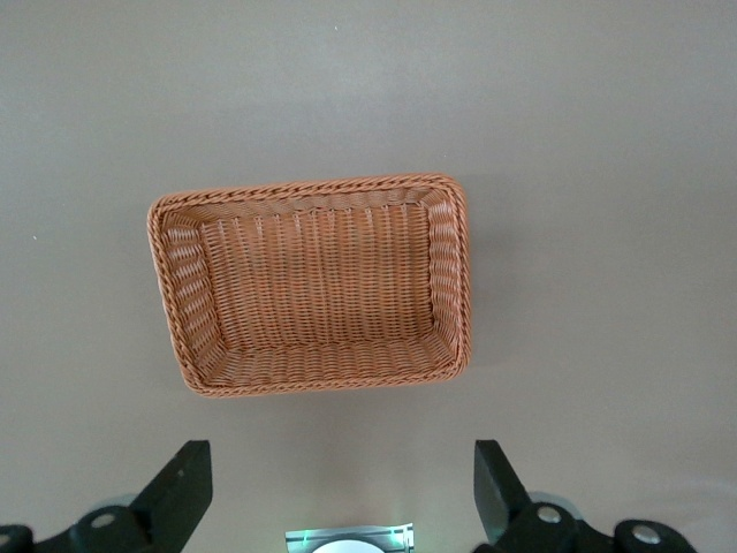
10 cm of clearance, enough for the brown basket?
no
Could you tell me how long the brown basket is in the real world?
~33.8 cm
